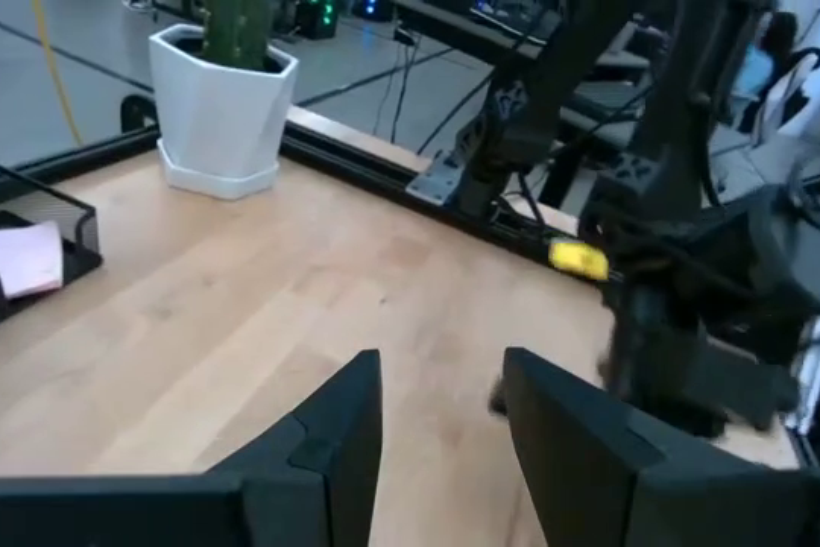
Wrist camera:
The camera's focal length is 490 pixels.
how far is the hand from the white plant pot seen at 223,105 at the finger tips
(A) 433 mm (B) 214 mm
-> A
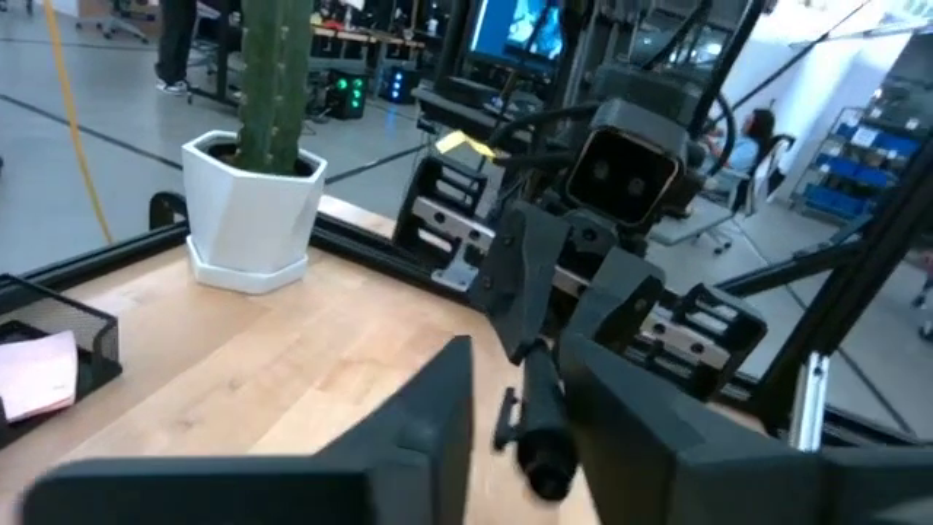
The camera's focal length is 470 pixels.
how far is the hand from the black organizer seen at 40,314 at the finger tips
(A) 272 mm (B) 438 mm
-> B
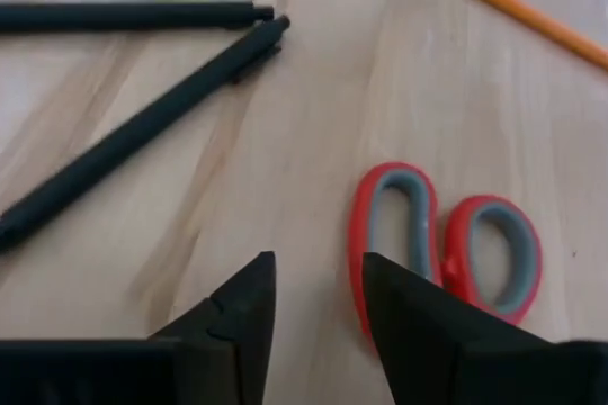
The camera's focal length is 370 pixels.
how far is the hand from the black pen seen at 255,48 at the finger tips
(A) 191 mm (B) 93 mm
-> B
